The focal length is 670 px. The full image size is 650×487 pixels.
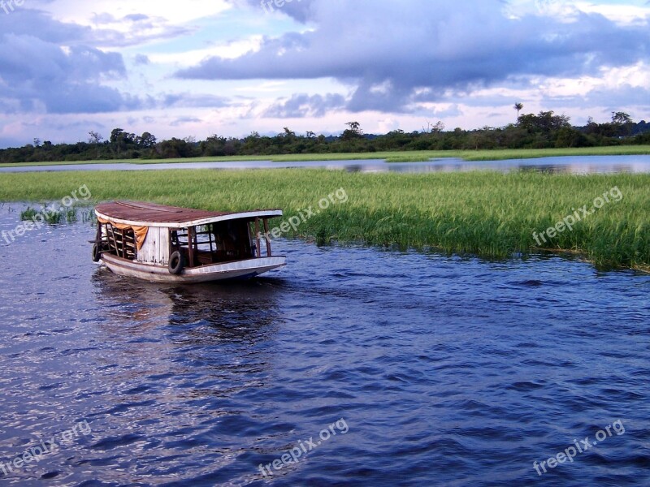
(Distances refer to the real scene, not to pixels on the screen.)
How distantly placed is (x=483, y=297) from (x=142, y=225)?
8572mm

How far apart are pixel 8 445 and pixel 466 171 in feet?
119

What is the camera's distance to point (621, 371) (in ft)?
31.6

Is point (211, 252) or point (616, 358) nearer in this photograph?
point (616, 358)

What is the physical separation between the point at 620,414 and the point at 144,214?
13.2 metres

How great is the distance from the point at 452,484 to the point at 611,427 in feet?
7.85

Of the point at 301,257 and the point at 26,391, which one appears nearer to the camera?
the point at 26,391

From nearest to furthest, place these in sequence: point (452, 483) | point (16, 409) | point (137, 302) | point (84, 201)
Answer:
point (452, 483)
point (16, 409)
point (137, 302)
point (84, 201)

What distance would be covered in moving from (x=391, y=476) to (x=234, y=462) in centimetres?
175

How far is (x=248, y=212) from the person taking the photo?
15.8 meters

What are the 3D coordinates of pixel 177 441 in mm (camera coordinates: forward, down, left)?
(8062, 2372, 1768)

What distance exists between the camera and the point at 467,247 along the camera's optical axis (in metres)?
19.2

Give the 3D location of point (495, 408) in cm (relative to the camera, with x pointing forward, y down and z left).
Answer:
(858, 211, -217)

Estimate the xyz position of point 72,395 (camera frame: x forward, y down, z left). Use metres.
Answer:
(9.51, 2.15, 3.57)

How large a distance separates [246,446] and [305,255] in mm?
12216

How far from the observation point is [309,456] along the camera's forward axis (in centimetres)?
757

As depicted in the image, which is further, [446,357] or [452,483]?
[446,357]

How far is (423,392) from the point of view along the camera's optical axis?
9.18 metres

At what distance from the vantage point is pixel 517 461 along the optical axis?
7.30m

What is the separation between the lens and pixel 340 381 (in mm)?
9703

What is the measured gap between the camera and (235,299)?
15094 millimetres

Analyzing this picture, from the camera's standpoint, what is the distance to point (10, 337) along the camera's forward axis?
41.2 ft

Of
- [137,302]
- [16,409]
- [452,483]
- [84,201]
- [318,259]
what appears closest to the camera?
[452,483]
